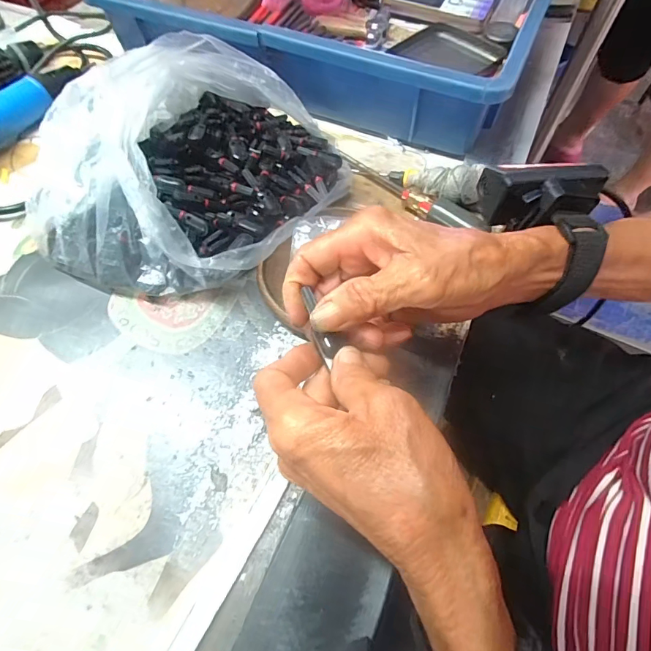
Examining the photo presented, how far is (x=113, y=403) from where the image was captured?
0.899ft

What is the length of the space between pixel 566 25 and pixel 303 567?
0.624m

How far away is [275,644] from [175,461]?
0.113 metres

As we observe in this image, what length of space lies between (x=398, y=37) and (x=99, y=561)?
0.575 m

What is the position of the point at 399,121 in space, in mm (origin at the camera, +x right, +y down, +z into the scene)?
(68, -186, 373)

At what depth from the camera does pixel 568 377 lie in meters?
0.341

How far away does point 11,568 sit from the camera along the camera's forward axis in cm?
22.7

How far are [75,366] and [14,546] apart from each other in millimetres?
112

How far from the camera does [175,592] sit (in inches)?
8.63

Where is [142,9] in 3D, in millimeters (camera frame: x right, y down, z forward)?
(-172, -296, 384)

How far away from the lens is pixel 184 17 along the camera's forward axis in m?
0.373

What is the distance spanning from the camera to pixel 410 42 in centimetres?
45.5

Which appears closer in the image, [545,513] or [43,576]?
[43,576]

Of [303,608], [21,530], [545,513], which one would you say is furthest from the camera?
[545,513]

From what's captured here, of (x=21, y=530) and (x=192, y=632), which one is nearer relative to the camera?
(x=192, y=632)

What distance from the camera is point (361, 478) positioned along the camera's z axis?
150 millimetres

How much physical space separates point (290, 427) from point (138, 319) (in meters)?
0.197

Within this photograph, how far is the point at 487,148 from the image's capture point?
373mm

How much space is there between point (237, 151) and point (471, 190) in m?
0.191

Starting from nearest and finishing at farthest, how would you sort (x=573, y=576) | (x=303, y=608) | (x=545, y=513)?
(x=303, y=608)
(x=573, y=576)
(x=545, y=513)

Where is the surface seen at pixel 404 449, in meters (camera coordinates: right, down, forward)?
(0.029, 0.046, 0.151)

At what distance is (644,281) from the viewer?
251 mm

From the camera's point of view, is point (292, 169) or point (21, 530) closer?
point (21, 530)
